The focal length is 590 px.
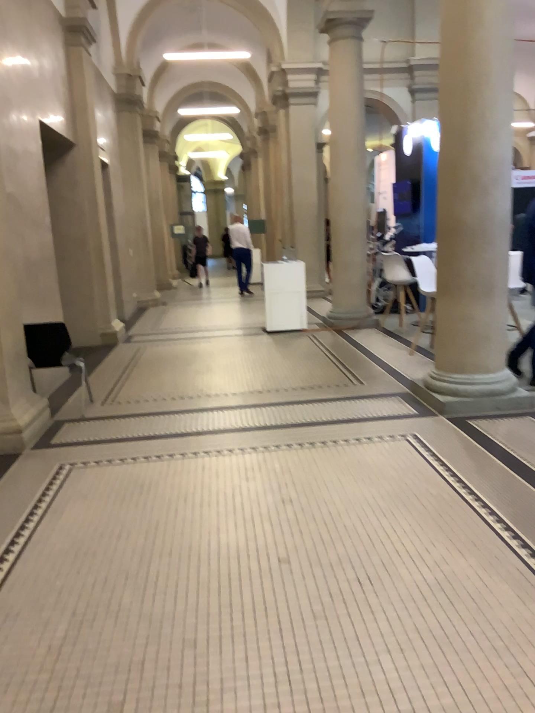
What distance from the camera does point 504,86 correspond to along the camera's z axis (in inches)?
165

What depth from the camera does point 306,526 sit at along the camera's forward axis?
2.96 m

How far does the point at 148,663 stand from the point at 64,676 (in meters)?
0.28

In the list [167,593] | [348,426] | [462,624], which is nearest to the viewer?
[462,624]

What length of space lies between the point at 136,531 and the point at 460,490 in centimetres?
174

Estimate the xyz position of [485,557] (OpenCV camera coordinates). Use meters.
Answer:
(0.96, 0.91, 2.59)

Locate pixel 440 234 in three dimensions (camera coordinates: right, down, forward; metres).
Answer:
(1.31, -0.87, 4.47)

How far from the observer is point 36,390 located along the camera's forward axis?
4617mm

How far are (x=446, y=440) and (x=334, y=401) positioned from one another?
112cm

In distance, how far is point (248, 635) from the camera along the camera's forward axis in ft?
7.14

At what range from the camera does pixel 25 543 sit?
116 inches

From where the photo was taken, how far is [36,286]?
4.75m

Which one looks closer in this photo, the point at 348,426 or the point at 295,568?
the point at 295,568

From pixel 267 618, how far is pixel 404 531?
89 centimetres

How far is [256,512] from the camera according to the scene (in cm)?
314

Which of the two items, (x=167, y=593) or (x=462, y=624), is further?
(x=167, y=593)

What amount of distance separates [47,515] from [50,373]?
5.86ft

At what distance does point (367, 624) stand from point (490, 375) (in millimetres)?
2808

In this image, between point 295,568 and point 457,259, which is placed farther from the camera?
point 457,259

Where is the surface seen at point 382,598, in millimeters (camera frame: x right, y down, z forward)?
(457, 992, 2350)

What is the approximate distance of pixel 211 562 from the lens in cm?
267

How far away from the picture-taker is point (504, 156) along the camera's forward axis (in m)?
4.26

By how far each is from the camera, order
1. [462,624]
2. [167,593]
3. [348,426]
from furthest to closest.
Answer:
[348,426]
[167,593]
[462,624]
